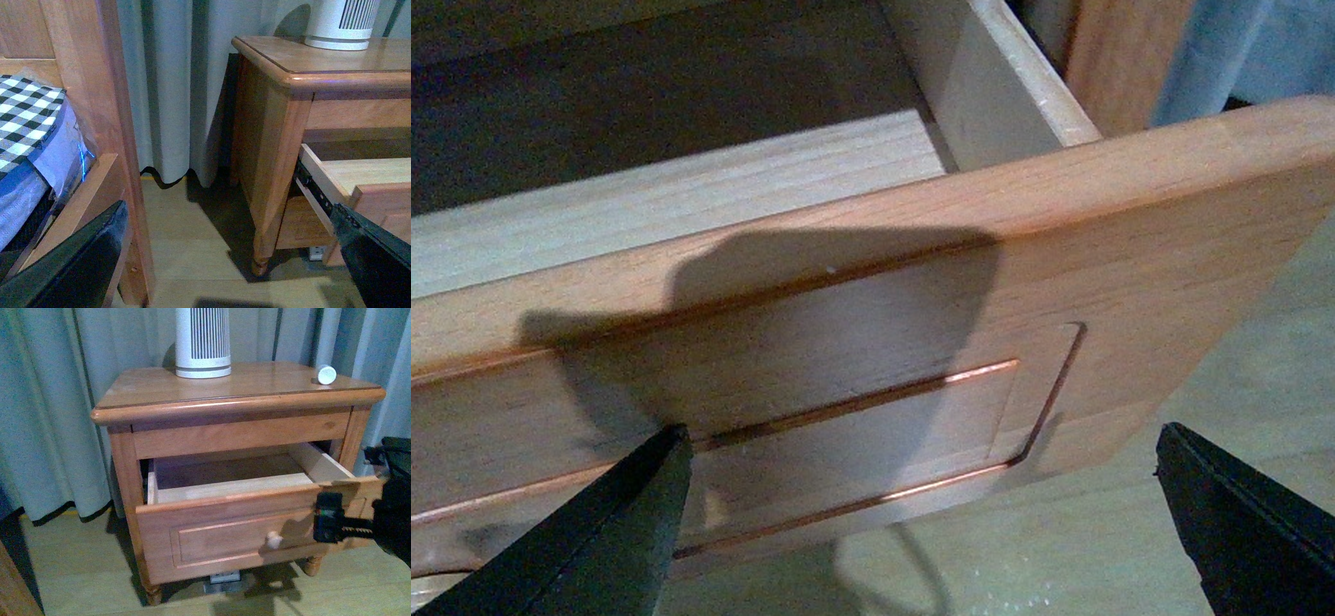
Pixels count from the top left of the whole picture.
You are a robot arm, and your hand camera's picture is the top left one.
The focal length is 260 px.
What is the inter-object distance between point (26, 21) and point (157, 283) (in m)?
0.576

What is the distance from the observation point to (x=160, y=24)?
0.643 m

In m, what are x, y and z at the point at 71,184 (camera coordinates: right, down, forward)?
(-0.146, 0.028, 0.278)

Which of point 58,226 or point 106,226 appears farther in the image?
point 58,226

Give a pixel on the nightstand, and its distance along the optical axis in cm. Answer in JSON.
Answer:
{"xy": [283, 129], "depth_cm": 39.6}

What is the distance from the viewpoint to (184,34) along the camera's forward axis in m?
0.678

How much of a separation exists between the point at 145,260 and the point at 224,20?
0.592 m

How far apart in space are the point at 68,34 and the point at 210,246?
60.9cm

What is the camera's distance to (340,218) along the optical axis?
95mm

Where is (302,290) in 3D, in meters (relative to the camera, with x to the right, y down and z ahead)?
(0.234, 0.320, 0.613)

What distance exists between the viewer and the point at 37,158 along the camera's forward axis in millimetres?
231

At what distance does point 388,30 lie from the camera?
0.711 m

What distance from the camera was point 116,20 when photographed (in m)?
0.352

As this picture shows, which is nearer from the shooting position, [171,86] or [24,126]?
[24,126]

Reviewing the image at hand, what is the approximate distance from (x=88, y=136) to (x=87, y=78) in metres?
0.075

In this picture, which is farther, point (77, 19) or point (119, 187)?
point (119, 187)

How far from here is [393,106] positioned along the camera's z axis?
0.391 metres

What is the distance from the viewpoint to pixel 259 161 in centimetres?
53.0
